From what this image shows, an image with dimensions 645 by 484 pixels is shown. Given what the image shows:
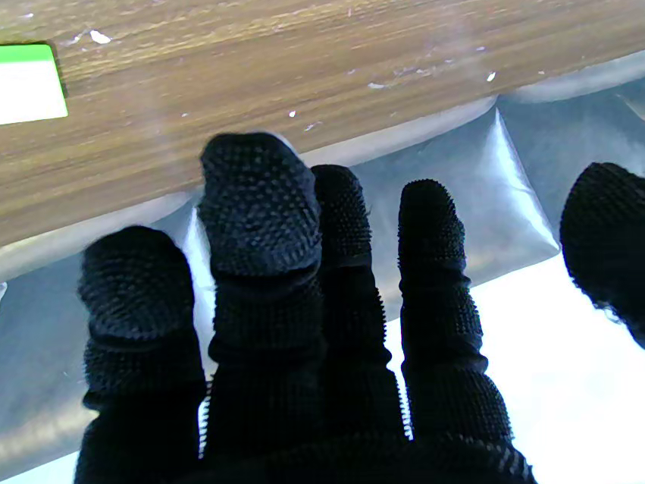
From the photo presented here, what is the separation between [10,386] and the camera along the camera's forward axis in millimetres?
423

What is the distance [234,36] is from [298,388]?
193 millimetres

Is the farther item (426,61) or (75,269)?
(75,269)

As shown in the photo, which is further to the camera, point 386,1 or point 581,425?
point 581,425

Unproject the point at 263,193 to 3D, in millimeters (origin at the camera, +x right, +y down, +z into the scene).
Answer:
(-9, -7, 60)

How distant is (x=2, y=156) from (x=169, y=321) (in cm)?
25.0

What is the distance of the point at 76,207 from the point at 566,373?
58.1 centimetres

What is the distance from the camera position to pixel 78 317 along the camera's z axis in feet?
1.45

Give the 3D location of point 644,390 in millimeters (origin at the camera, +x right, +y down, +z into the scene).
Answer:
(407, 187, 525)

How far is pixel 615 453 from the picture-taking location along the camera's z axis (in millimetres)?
513

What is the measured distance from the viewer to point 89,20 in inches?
6.48

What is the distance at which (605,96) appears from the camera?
0.57 m

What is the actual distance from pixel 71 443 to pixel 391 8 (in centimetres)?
49.1

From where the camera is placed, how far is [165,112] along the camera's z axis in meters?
0.26

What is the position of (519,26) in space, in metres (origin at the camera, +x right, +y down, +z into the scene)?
(0.156, -0.171, 0.322)

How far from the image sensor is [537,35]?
0.35 m

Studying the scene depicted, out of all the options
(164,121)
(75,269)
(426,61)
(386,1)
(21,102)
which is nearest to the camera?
(21,102)

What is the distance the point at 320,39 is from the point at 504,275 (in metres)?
0.38

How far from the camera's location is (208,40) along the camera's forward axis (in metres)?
0.20

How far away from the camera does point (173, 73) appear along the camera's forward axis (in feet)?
0.73

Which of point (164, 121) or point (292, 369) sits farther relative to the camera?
point (164, 121)

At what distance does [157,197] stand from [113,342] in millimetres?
385

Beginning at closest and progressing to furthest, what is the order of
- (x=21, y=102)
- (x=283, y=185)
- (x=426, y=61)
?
(x=283, y=185) < (x=21, y=102) < (x=426, y=61)
